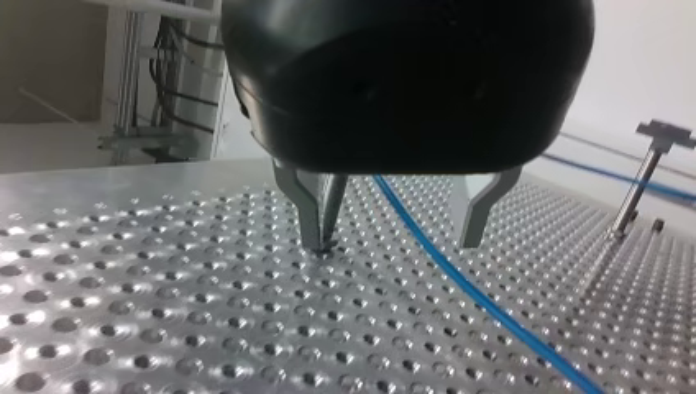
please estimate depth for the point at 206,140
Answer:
The point at 206,140 lies at roughly 80.0in from the camera.
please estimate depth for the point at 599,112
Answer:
The point at 599,112 lies at roughly 47.6in from the camera.
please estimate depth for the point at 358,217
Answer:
The point at 358,217 lies at roughly 13.6in from the camera.
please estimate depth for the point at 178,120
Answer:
The point at 178,120 lies at roughly 80.1in from the camera.
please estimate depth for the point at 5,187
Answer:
The point at 5,187 lies at roughly 9.8in from the camera.
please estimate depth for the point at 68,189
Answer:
The point at 68,189 lies at roughly 10.5in from the camera.
